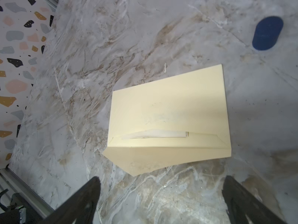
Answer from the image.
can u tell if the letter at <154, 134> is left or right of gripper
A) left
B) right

A

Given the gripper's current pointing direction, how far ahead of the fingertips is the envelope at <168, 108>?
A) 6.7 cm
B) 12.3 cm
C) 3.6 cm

B

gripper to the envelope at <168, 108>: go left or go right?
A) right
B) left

A

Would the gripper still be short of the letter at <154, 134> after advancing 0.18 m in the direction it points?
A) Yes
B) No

B

